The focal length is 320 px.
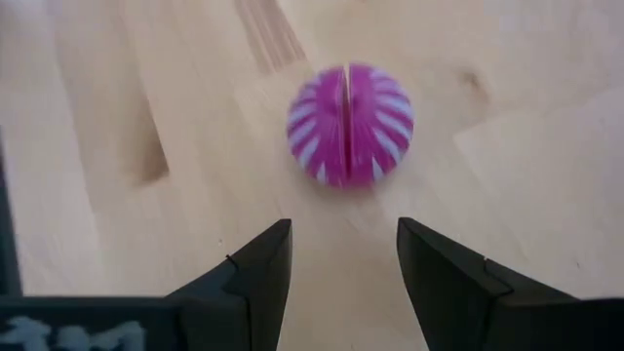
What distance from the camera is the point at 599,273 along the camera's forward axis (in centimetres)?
13.8

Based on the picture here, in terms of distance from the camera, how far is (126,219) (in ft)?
0.541

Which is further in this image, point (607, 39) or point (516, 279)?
point (607, 39)

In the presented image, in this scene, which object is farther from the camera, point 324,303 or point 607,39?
point 607,39

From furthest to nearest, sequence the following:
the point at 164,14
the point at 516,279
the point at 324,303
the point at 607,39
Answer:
1. the point at 164,14
2. the point at 607,39
3. the point at 324,303
4. the point at 516,279

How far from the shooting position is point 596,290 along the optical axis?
0.136 m

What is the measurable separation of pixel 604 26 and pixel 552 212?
10.8 cm

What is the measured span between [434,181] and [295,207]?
0.228 ft

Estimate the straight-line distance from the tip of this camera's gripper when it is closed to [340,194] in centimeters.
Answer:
5.0

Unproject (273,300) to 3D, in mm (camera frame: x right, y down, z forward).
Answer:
(-10, 30, 77)

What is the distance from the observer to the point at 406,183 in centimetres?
15.6

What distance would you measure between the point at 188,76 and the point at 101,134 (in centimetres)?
5.9

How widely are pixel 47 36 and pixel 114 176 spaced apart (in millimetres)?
115

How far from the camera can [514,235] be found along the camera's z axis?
0.476ft

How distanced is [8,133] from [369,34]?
220 mm

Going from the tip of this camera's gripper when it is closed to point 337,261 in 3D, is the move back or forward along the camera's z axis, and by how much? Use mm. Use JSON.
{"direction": "forward", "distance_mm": 40}

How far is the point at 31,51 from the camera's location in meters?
0.200

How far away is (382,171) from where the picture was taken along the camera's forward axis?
132 mm

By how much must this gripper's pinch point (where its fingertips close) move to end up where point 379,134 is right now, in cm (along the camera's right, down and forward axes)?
(1.5, -3.5, 1.4)

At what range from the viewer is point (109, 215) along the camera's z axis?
16.6 cm

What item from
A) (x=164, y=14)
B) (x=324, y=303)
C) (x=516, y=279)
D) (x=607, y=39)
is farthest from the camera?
(x=164, y=14)

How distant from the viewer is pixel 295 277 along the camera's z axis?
14.9cm

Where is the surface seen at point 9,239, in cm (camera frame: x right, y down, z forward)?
(-16.3, 3.3, 16.8)

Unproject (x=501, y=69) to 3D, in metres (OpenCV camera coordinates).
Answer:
(0.101, -0.057, 0.167)

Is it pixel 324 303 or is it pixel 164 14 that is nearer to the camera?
pixel 324 303

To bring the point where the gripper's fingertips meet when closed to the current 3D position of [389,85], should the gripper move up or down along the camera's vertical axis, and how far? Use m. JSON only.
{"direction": "up", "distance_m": 0.057}
